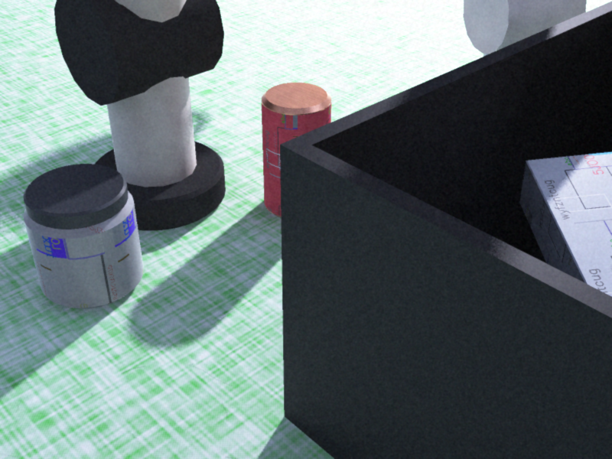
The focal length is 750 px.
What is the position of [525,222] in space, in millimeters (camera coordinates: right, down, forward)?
(194, -6, 659)

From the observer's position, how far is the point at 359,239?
0.39 m

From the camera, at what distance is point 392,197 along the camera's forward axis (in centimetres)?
36.5

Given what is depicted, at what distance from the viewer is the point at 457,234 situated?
1.115ft

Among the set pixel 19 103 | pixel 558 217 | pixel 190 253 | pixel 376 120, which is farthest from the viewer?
pixel 19 103

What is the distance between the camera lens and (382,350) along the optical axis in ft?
1.36

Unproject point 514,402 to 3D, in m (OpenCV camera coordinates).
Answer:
(0.099, 0.082, 0.353)

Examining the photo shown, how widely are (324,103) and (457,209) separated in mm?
187

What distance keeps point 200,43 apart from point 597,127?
36.8 centimetres

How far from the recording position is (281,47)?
1125mm

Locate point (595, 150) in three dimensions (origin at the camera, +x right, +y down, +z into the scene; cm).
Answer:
(27.3, -7.5, 70.2)

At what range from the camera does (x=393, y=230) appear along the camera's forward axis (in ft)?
1.21

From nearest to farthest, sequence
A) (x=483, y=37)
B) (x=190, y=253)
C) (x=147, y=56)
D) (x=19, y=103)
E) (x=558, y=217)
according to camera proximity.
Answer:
(x=558, y=217)
(x=147, y=56)
(x=190, y=253)
(x=483, y=37)
(x=19, y=103)

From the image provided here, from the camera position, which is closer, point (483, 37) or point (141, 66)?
point (141, 66)

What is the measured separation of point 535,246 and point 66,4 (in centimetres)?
47.5

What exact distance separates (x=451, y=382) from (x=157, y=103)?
1.352 ft

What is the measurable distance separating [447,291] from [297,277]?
0.12 m

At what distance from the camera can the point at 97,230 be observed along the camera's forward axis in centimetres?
58.8

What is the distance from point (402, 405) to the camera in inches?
16.62

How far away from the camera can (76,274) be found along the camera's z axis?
1.974 ft

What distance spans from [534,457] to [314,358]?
6.18 inches

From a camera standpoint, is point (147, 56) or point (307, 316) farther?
point (147, 56)

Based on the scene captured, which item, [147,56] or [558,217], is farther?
[147,56]
